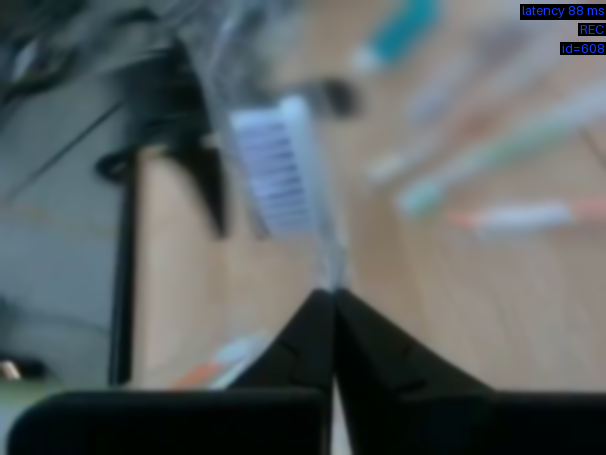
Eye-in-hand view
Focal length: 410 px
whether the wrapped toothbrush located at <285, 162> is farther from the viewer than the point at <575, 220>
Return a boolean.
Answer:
False
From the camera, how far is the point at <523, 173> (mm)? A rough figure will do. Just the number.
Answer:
291
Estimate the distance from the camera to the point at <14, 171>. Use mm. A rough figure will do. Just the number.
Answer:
3400
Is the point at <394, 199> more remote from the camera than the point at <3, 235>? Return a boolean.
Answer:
False
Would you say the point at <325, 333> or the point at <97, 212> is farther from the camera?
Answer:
point at <97, 212>
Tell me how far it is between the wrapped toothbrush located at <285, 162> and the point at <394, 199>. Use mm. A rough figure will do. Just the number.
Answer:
227
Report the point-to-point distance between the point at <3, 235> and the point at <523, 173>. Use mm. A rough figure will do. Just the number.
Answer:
3736
